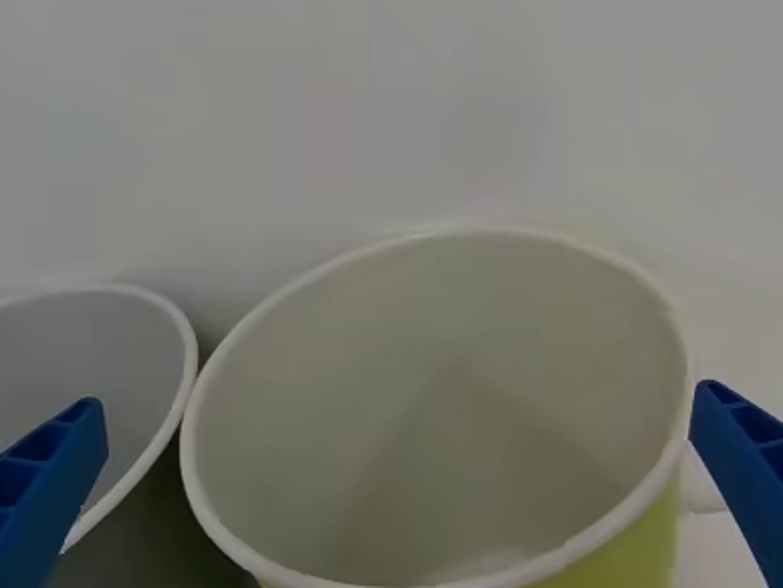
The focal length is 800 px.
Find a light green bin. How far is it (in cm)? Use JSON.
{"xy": [473, 502], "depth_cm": 47.5}
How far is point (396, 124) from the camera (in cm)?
38.5
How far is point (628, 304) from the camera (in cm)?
35.1
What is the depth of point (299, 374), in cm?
39.4
